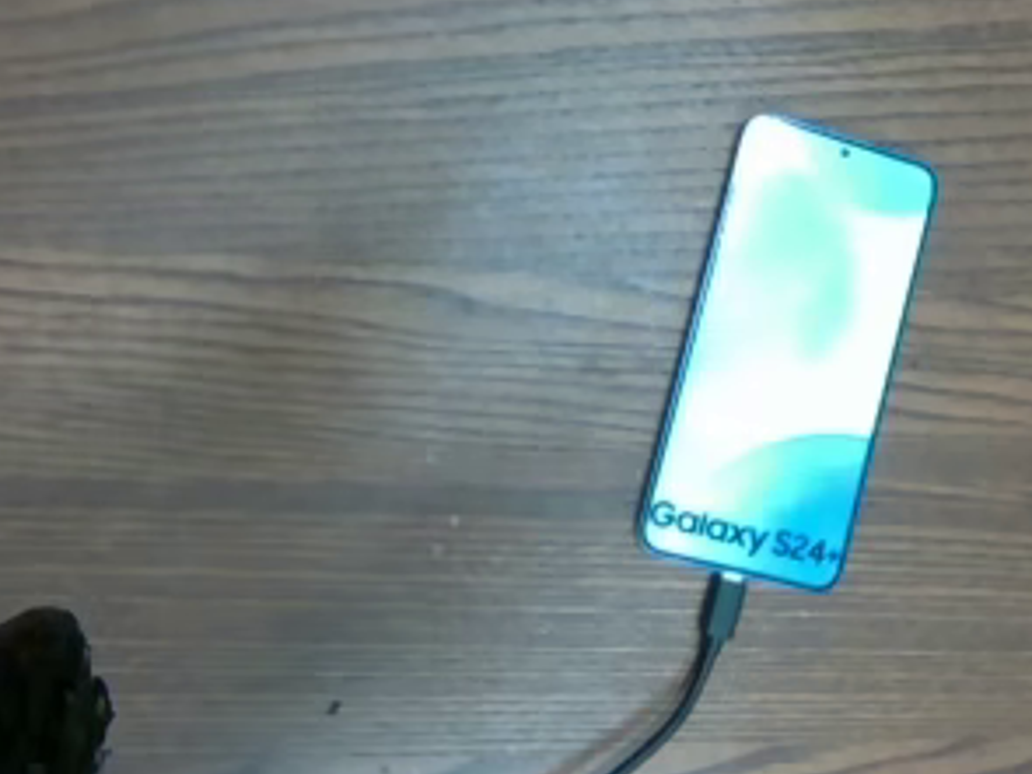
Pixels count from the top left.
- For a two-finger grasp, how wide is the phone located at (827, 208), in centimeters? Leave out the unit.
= 7.2
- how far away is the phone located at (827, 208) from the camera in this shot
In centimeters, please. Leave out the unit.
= 40.5
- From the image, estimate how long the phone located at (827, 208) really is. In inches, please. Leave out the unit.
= 6.2
